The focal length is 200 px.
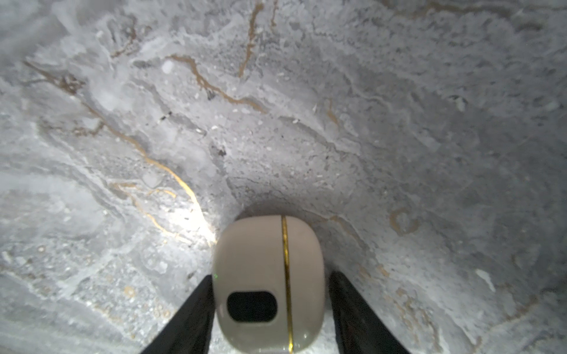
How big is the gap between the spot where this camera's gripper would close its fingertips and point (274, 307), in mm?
22

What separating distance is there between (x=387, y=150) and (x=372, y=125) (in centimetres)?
1.3

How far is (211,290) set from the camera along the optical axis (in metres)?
0.084

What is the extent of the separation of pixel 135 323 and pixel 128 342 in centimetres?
1.1

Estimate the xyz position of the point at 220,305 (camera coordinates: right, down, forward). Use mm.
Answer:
(-20, 47, 75)

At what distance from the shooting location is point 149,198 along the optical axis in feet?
0.302

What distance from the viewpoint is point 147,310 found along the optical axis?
0.099 m

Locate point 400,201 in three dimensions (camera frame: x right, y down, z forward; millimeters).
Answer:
(59, 13, 92)

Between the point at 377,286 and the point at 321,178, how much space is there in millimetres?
59

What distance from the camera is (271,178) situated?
0.091 m

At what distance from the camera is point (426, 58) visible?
84 millimetres

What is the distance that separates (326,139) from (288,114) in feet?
0.064

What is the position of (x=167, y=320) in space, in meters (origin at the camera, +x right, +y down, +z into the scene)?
(-0.053, 0.070, 0.100)

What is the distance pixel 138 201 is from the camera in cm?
9.2

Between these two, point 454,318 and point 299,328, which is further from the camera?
point 454,318

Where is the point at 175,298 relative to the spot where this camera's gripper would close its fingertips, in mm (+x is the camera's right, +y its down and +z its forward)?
(-47, 8, 4)

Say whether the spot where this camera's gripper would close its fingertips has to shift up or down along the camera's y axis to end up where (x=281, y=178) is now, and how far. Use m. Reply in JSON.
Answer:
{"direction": "up", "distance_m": 0.048}

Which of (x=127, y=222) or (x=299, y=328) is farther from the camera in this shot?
(x=127, y=222)

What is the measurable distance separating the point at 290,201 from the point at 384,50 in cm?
7.3

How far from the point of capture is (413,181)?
0.297ft

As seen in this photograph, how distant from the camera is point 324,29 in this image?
0.083m

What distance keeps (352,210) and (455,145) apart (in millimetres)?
53

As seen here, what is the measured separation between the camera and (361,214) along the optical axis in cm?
9.3

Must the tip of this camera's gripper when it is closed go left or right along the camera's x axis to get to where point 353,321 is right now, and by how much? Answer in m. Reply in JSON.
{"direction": "right", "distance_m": 0.030}
